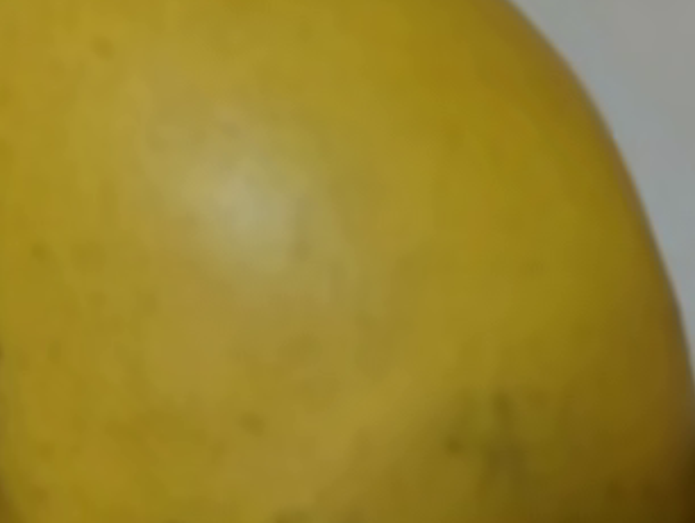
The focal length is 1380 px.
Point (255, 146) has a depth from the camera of 8.8 cm.
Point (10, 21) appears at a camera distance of 9.6 cm.
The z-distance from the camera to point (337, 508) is 8.6 cm.
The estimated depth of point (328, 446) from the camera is 8.7 cm.
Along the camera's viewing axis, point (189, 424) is 8.8 cm out.
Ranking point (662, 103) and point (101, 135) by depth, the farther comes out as point (662, 103).
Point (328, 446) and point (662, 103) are 21.1 cm apart.
